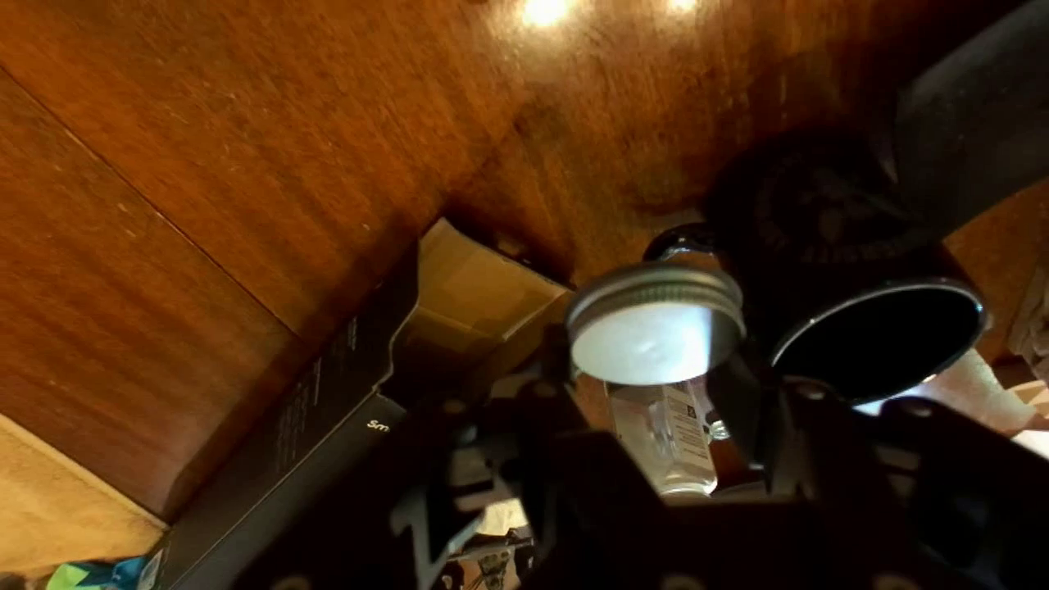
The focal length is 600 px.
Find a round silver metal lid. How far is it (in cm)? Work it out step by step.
Position in the image: (653, 320)
Endpoints: (569, 332), (741, 315)
Size in pixels = sqrt((741 - 569)^2 + (332 - 315)^2) = 173 px
Real size ≈ 4.0 cm
Depth = focal length * real size / size in pixels = 600 * 4.0 / 173 = 13.9 cm
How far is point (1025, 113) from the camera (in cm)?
23.9
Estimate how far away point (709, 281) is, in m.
0.138
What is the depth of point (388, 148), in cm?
25.9
